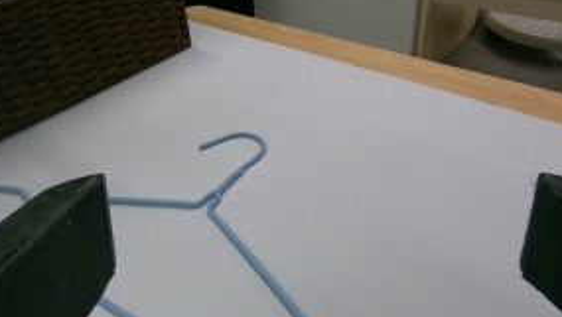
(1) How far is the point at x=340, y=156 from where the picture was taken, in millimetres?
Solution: 372 mm
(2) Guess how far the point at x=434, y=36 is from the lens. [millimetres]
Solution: 1538 mm
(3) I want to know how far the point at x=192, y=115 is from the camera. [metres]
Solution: 0.443 m
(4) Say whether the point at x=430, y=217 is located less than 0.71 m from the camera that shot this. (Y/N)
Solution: Y
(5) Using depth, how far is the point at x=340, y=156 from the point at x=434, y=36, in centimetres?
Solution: 134.1 cm
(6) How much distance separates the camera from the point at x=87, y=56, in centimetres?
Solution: 46.9 cm
